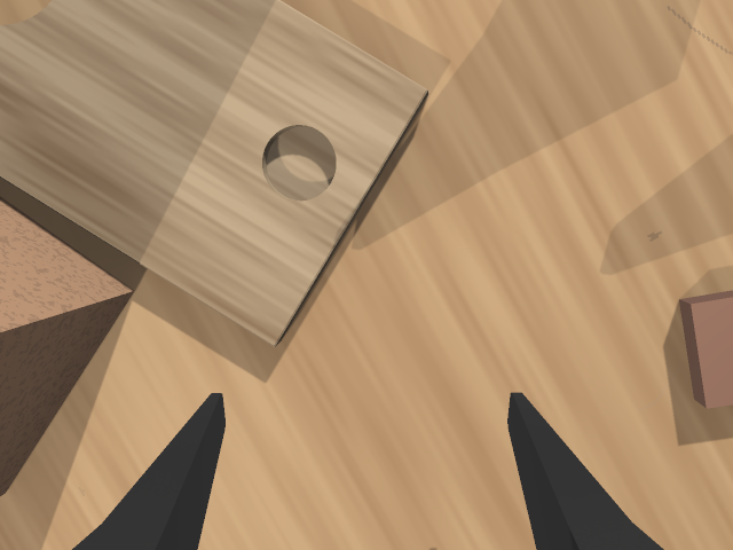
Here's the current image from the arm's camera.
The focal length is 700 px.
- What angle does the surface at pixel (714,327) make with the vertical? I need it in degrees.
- 90 deg.
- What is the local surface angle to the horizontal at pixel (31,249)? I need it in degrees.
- 90 deg.
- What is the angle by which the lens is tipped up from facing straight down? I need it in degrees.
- 8 deg.
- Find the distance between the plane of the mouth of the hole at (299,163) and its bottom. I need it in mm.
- 6 millimetres.
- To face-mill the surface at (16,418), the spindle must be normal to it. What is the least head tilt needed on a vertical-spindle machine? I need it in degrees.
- 90 deg.
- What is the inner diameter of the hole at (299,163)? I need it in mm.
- 22 millimetres.
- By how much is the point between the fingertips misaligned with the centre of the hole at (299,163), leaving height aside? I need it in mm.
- 66 millimetres.
